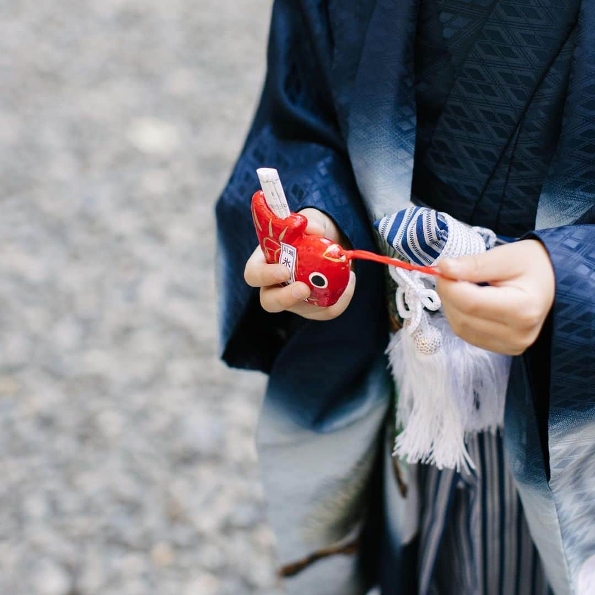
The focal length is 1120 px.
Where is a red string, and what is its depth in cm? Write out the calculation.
Location: (391, 262)
Edge pixels: (345, 251), (447, 277)
Size in the image = √((447 - 345)² + (277 - 251)²) = 105 px
Actual size ≈ 6.5 cm
Distance = focal length × actual size / size in the image = 1120 × 6.5 / 105 = 69.3 cm
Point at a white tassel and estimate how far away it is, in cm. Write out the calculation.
Location: (444, 395)
Edge pixels: (441, 312), (442, 467)
Size in the image = √((442 - 441)² + (467 - 312)²) = 155 px
Actual size ≈ 11.0 cm
Distance = focal length × actual size / size in the image = 1120 × 11.0 / 155 = 79.5 cm
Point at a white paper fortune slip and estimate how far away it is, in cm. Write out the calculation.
Location: (274, 192)
Edge pixels: (263, 167), (284, 218)
Size in the image = √((284 - 263)² + (218 - 167)²) = 55 px
Actual size ≈ 3.5 cm
Distance = focal length × actual size / size in the image = 1120 × 3.5 / 55 = 71.3 cm
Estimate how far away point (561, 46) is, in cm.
70.8
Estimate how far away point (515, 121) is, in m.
0.733
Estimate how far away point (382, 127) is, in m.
0.766
